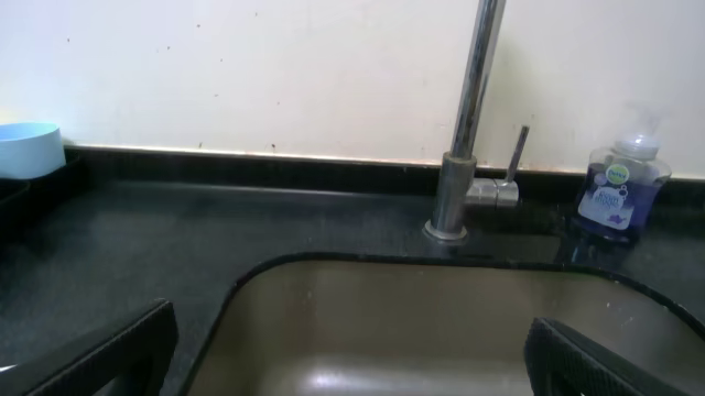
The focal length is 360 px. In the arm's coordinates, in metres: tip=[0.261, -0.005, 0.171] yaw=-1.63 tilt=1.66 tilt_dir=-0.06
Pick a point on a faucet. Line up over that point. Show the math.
Faucet: pixel (472, 131)
Going straight down, the gripper lands: below the image
Gap right in the image ~ 0.097 m
Gap up in the image ~ 0.268 m
Image right, in the arm's axes = (cos(yaw), sin(yaw)) = (cos(-1.63), sin(-1.63)) = (-0.059, -0.998)
Image up, in the arm's axes = (-sin(yaw), cos(yaw)) = (0.998, -0.059)
Move = gap right * image right + gap up * image up = 0.097 * (-0.059, -0.998) + 0.268 * (0.998, -0.059) = (0.262, -0.113) m
Goal = tip + move = (0.261, -0.005) + (0.262, -0.113) = (0.523, -0.118) m
Length of the move = sqrt(0.262**2 + (-0.113)**2) = 0.285 m
Lined up before moving (within 0.02 m)? 0.285 >= 0.02, so no
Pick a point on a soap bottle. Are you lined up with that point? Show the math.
Soap bottle: pixel (620, 188)
Going straight down, the gripper lands: below the image
Gap right in the image ~ 0.271 m
Gap up in the image ~ 0.289 m
Image right, in the arm's axes = (cos(yaw), sin(yaw)) = (cos(-1.63), sin(-1.63)) = (-0.059, -0.998)
Image up, in the arm's axes = (-sin(yaw), cos(yaw)) = (0.998, -0.059)
Move = gap right * image right + gap up * image up = 0.271 * (-0.059, -0.998) + 0.289 * (0.998, -0.059) = (0.272, -0.288) m
Goal = tip + move = (0.261, -0.005) + (0.272, -0.288) = (0.533, -0.293) m
Length of the move = sqrt(0.272**2 + (-0.288)**2) = 0.396 m
Lined up (within 0.02 m)? 0.396 >= 0.02, so no
